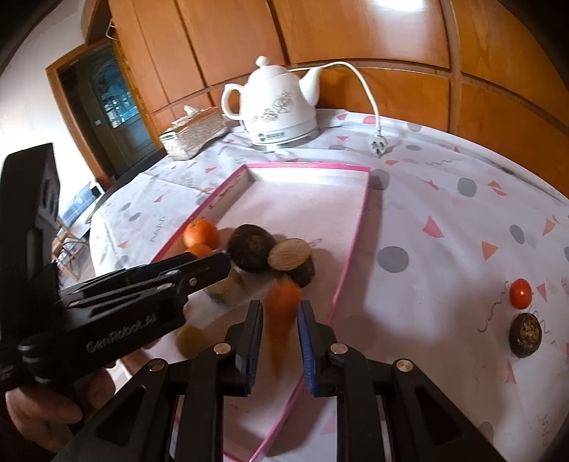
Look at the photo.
1. What's the depth of the surface at column 156, row 329 in this frame? Answer in a sentence.
The distance from the camera to the surface at column 156, row 329 comes out to 72 mm.
2. What's the depth of the surface at column 293, row 70 in this frame? Answer in a sentence.
The distance from the camera to the surface at column 293, row 70 comes out to 397 mm.
3. What's the depth of the surface at column 187, row 310 in this frame? Answer in a sentence.
The distance from the camera to the surface at column 187, row 310 comes out to 191 mm.
4. What's the depth of the surface at column 439, row 272 in this frame? Answer in a sentence.
The distance from the camera to the surface at column 439, row 272 comes out to 159 mm.
5. What's the depth of the surface at column 265, row 354 in this frame? Answer in a sentence.
The distance from the camera to the surface at column 265, row 354 comes out to 149 mm.
